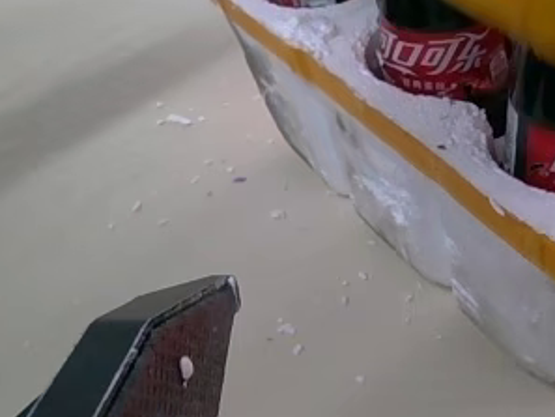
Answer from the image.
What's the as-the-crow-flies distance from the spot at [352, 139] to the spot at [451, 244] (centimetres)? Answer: Best guess: 6 cm.
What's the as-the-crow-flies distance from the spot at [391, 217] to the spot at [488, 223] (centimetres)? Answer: Best guess: 9 cm.
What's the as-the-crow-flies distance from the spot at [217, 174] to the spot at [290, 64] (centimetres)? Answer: Best guess: 12 cm.
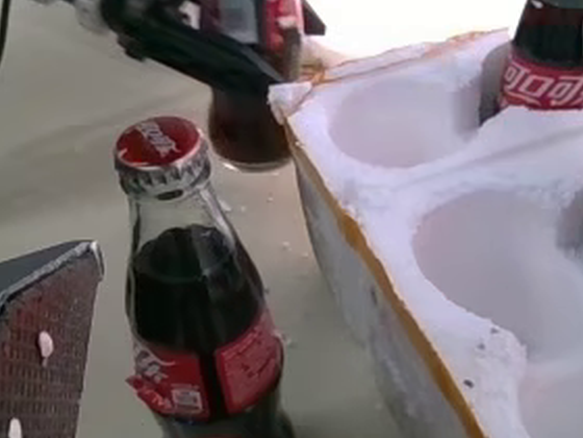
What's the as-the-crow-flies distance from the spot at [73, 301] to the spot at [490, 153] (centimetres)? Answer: Best guess: 28 cm.
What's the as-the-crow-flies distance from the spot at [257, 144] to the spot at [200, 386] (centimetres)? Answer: Best guess: 21 cm.
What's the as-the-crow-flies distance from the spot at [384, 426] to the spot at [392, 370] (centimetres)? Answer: Best guess: 4 cm.
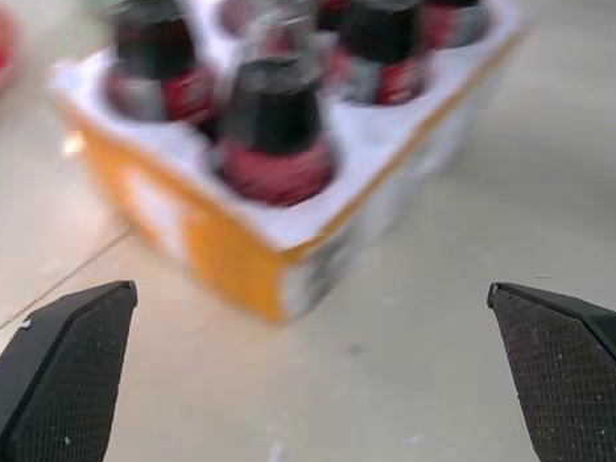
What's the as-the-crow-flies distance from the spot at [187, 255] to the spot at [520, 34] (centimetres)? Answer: Best guess: 24 cm.
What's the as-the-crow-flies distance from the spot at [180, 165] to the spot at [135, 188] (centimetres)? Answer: Best guess: 6 cm.
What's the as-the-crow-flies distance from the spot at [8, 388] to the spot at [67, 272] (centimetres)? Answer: Best guess: 28 cm.
